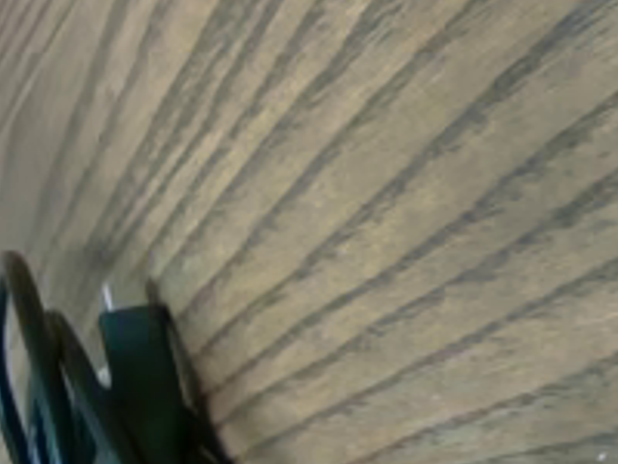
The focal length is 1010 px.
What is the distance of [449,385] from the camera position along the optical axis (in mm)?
132

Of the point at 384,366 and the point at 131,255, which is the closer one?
the point at 384,366

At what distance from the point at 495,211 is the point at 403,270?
0.073ft

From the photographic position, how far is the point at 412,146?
0.128 metres

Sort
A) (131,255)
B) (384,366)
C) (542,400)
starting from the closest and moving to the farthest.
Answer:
1. (542,400)
2. (384,366)
3. (131,255)

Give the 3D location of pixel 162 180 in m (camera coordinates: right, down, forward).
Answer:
(-0.026, -0.009, 0.197)

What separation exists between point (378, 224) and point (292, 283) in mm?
29

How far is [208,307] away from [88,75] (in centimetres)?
5.6

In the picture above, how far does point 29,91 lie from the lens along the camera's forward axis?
249 mm

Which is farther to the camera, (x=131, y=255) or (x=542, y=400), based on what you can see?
(x=131, y=255)

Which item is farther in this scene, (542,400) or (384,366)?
(384,366)

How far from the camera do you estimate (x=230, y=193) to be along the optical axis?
175 mm

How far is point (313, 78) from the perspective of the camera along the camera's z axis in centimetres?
14.5

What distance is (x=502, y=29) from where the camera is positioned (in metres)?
0.109

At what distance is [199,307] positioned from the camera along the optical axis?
19.6 cm

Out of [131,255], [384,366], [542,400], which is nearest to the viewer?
[542,400]

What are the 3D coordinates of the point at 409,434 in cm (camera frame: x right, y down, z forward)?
(1.5, 2.9, 14.4)

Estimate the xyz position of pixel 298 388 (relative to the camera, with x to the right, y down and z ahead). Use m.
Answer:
(-0.001, 0.026, 0.170)

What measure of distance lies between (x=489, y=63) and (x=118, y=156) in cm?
11.5

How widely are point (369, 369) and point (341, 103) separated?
0.128ft

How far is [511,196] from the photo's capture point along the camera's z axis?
114 mm

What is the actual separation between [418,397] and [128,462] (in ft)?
0.224

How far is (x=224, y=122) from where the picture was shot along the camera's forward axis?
0.171 m
